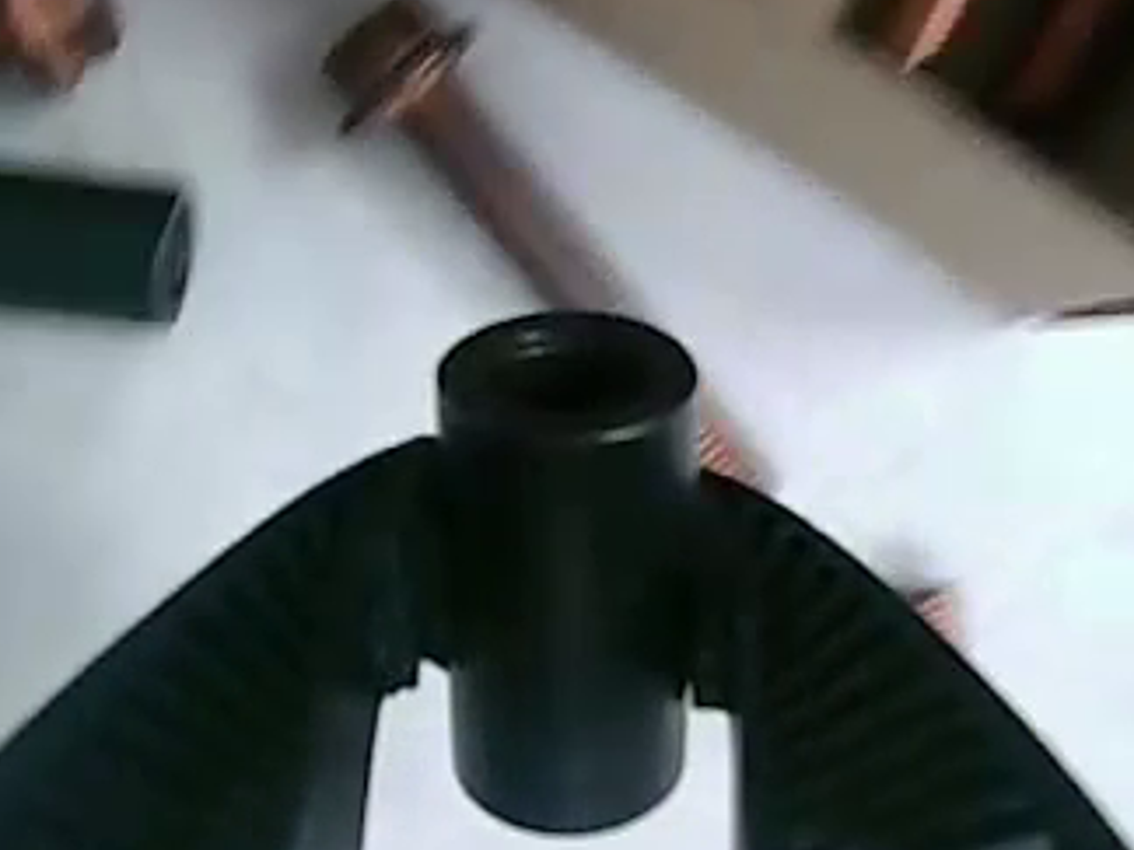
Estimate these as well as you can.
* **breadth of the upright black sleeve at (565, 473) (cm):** 2.1
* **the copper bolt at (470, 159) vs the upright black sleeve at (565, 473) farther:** copper bolt
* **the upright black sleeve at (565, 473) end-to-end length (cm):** 4.4
